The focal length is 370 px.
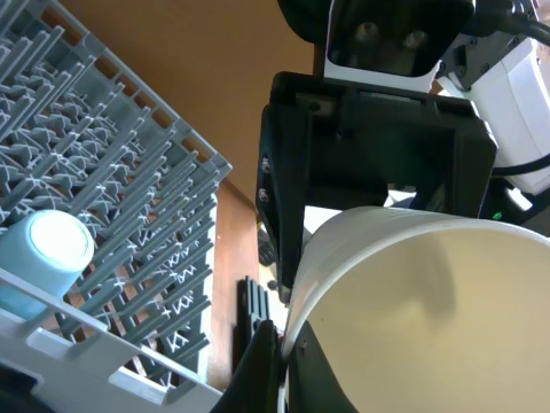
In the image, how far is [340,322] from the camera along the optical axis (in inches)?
5.28

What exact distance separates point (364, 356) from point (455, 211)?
6.9 cm

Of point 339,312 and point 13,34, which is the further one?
point 13,34

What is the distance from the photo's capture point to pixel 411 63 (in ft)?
0.531

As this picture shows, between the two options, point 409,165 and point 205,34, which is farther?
point 205,34

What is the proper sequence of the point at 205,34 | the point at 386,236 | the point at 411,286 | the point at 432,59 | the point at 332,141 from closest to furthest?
the point at 386,236 < the point at 411,286 < the point at 432,59 < the point at 332,141 < the point at 205,34

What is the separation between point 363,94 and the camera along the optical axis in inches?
6.84

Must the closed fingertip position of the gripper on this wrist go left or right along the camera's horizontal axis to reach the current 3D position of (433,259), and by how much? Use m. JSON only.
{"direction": "right", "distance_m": 0.052}

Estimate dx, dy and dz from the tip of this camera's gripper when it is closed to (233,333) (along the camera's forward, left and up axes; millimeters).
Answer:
(493, 68, -166)

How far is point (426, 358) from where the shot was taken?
132 millimetres

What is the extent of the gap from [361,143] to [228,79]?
25.35 inches

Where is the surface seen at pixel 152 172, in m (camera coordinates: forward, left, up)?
(0.548, 0.177, 0.049)

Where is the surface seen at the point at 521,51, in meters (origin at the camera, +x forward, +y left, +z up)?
(0.255, -0.175, 0.110)

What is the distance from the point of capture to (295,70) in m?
0.778

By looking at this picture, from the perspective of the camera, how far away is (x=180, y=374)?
0.317 m

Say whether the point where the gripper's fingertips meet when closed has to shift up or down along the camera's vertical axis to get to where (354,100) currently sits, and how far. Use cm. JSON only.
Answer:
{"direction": "up", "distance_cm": 8.2}

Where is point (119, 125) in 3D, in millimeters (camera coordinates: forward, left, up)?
(658, 271, 141)

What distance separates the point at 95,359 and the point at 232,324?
32.3 centimetres

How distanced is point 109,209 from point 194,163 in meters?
0.207

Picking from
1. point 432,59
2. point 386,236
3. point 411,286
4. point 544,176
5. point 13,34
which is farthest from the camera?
point 13,34

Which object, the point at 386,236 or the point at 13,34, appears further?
the point at 13,34

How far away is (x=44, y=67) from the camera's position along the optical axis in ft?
1.928

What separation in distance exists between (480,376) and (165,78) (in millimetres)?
733

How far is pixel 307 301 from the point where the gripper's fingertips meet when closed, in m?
0.018

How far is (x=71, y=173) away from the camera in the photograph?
0.494 m

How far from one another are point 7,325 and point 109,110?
465mm

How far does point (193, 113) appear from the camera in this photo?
2.583ft
